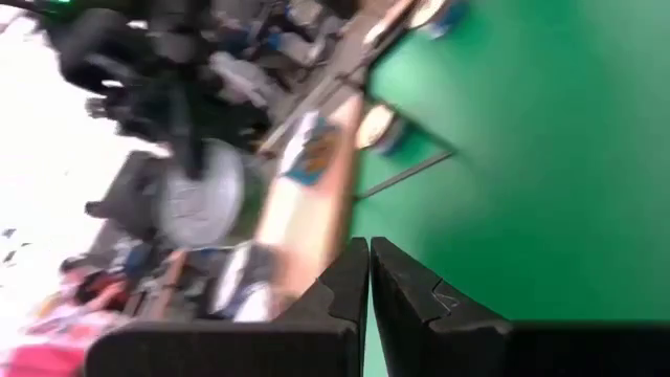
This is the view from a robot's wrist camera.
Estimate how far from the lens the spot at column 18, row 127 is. About 3233 mm from the camera.
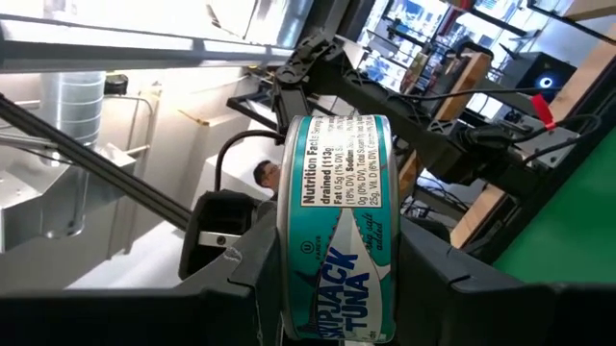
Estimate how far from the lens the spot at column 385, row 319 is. About 87 mm from the camera.
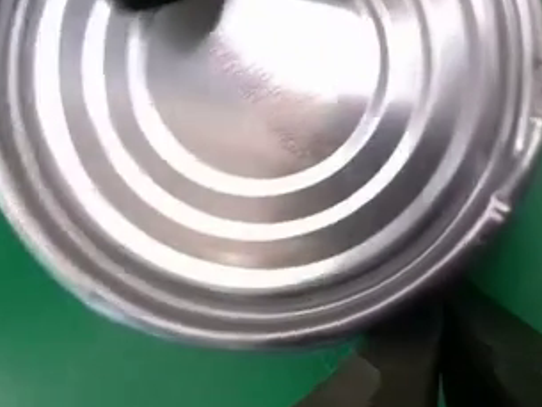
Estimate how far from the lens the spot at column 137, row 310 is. About 97 mm from the camera.
